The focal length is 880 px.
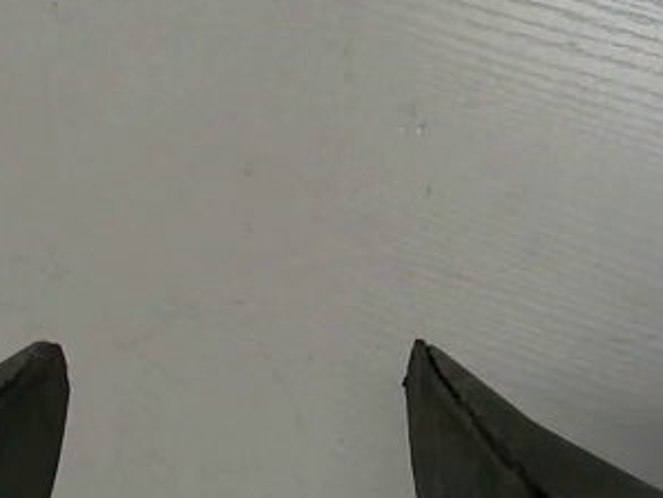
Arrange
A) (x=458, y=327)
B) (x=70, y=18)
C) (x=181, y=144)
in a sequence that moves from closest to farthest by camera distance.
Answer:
(x=458, y=327), (x=181, y=144), (x=70, y=18)

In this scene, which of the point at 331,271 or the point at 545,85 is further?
the point at 331,271

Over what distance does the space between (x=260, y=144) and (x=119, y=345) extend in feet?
0.377

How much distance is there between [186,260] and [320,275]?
0.064 meters

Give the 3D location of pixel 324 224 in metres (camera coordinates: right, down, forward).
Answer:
(-0.003, -0.009, 0.335)

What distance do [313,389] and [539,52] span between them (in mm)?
149

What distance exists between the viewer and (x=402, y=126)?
31.8 centimetres

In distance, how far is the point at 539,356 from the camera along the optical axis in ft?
0.983

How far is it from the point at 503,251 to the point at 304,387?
0.096 metres

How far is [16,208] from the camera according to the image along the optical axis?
412mm

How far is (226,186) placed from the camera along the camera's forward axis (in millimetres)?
354

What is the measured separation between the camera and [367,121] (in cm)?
32.4

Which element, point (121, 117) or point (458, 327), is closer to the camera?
point (458, 327)

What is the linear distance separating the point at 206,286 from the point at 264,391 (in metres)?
0.050

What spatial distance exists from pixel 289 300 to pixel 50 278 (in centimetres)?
13.1

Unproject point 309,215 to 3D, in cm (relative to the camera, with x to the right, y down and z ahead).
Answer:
(-0.9, -1.3, 33.8)

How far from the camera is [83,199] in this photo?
39.1 cm

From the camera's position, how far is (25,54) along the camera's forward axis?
1.324 ft

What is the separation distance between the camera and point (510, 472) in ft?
0.300

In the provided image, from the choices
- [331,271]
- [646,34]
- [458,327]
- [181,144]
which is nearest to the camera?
[646,34]

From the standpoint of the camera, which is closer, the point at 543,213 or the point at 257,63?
the point at 543,213

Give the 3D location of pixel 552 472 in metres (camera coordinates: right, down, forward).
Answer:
(0.023, 0.023, 0.092)

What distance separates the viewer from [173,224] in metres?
0.368
